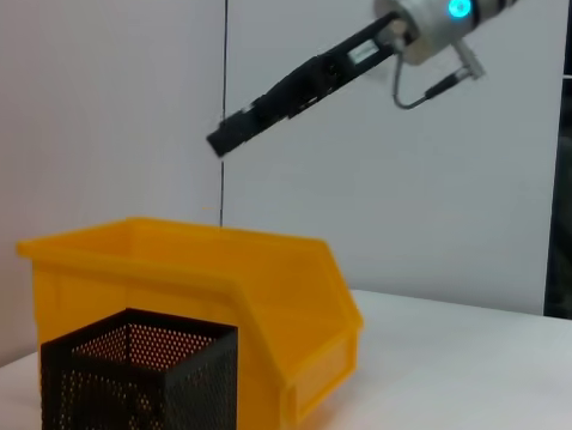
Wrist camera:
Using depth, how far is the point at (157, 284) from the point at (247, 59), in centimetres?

The distance is about 49.1 centimetres.

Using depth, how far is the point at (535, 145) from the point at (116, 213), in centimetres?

The distance is about 45.6 centimetres.

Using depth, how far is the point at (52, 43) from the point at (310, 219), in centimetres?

The distance is about 39.0 centimetres.

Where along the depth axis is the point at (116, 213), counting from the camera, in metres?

0.738 metres, roughly.

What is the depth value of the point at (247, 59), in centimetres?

Estimated at 89.5 centimetres.

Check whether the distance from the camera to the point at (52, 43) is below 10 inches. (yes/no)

no

